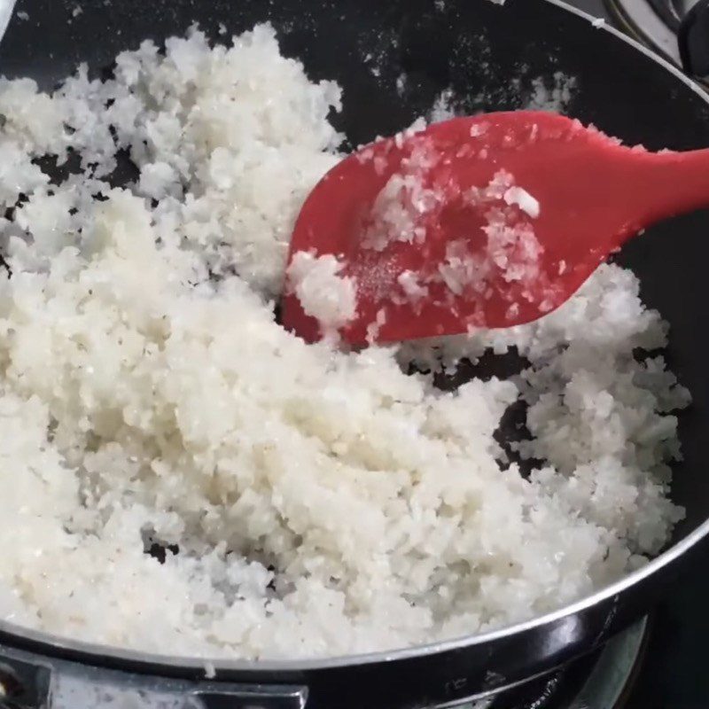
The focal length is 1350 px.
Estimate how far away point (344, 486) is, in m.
0.30
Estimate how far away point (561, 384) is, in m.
0.34
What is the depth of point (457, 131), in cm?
33.7
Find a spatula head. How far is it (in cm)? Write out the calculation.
Position in the image: (455, 229)
Opposite edges: (288, 282), (628, 173)
Size in pixels = √((628 - 288)² + (282 - 173)²) = 357 px
Actual size ≈ 8.8 cm
Depth = focal length × actual size / size in pixels = 1350 × 8.8 / 357 = 33.3 cm
